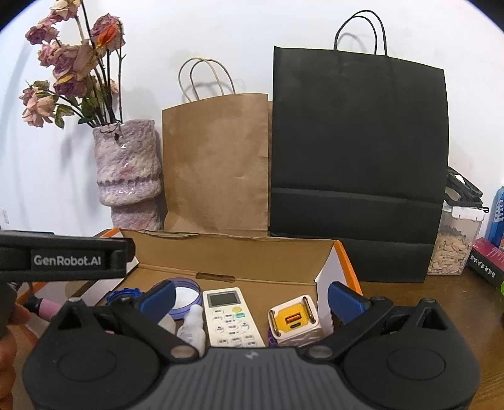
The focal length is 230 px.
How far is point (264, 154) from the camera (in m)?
0.34
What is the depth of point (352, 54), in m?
0.22
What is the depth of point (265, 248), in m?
0.30
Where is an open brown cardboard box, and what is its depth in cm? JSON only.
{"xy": [227, 252], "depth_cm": 30.9}
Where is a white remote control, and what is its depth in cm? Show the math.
Pixel: (231, 317)
Opposite edges: (206, 321), (252, 316)
Size in the image = sqrt((252 - 206)^2 + (321 - 316)^2) = 46 px
Actual size ≈ 4.6 cm
Depth = focal length * actual size / size in the image = 230 * 4.6 / 46 = 23.0 cm
